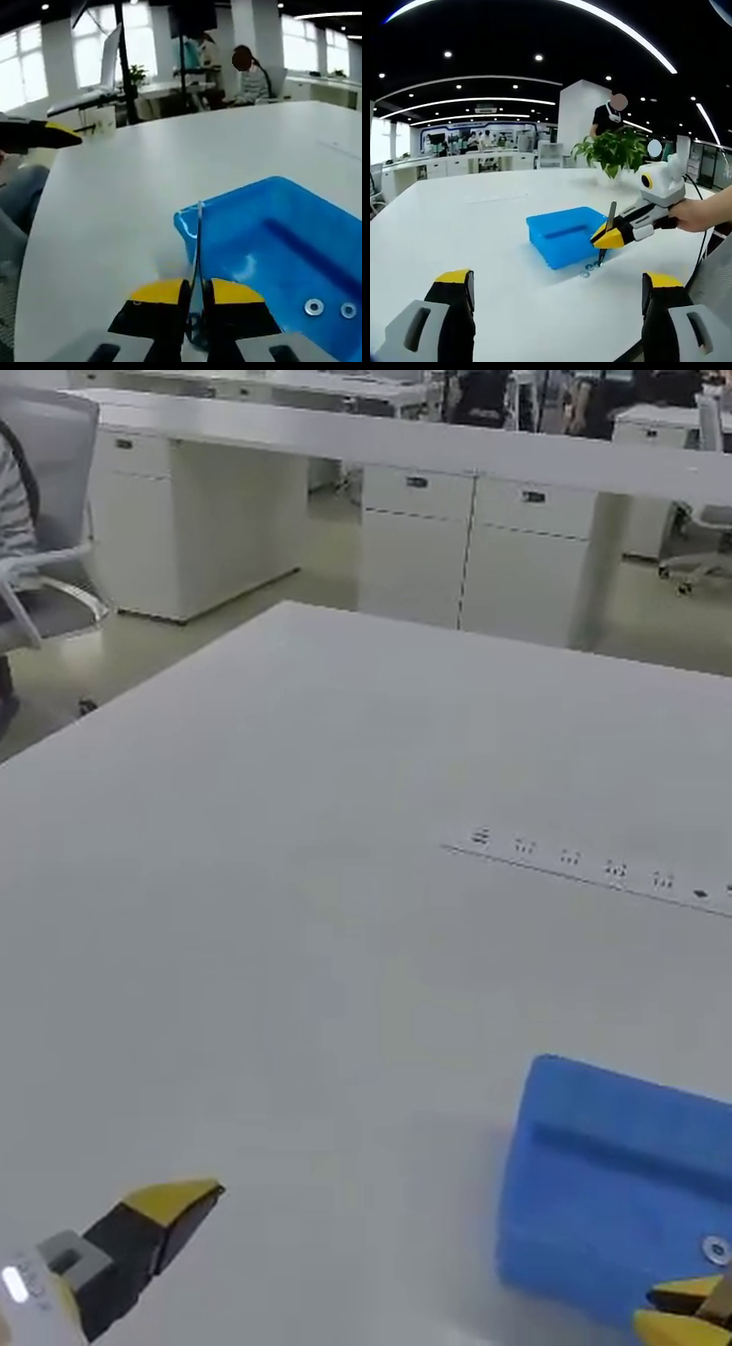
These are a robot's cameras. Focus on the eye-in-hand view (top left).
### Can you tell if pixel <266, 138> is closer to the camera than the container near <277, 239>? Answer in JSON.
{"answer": false}

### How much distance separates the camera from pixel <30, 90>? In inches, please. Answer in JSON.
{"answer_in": 131.3}

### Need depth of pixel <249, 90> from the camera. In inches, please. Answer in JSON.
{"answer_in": 78.6}

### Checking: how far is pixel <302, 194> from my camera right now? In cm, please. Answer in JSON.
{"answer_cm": 18.5}

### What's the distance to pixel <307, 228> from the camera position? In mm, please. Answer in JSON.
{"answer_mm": 185}

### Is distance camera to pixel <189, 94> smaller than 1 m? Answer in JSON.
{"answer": false}

